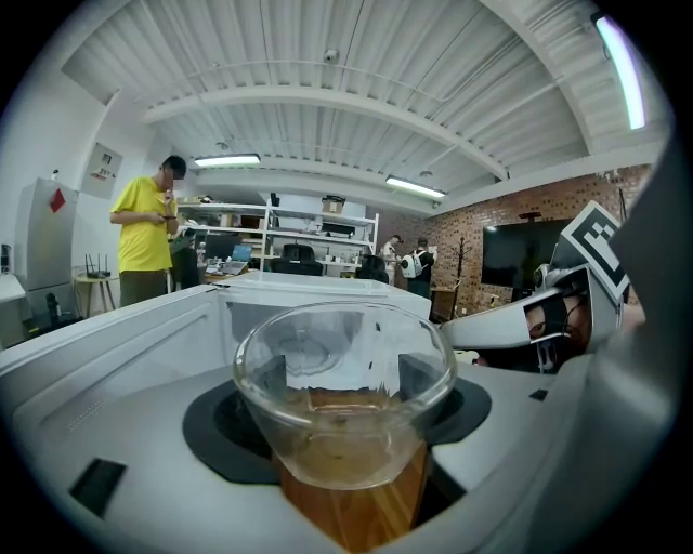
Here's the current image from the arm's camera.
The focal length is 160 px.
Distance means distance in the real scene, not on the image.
**Distance between the spot at pixel [204, 200] and the spot at pixel [302, 134] please
A rough figure will do.**
2.1 metres.

**Which is more close to camera, the spot at pixel [341, 195] or the spot at pixel [207, 325]?**
The spot at pixel [207, 325].

**Find the distance between the spot at pixel [288, 184] and the camera. A rough figure will do.**
3.1 metres.

